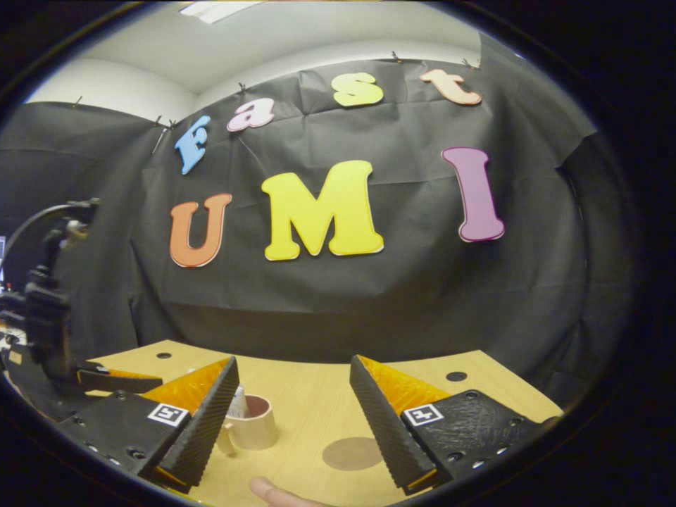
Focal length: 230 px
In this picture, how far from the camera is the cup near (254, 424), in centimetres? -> 20.1 cm.
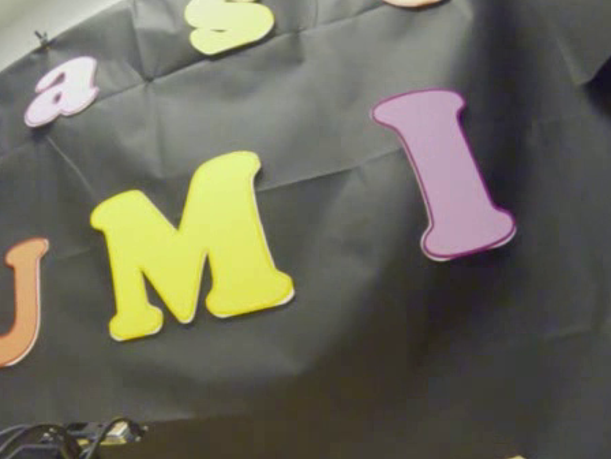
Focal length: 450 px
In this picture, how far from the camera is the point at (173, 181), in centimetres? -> 81.6 cm.
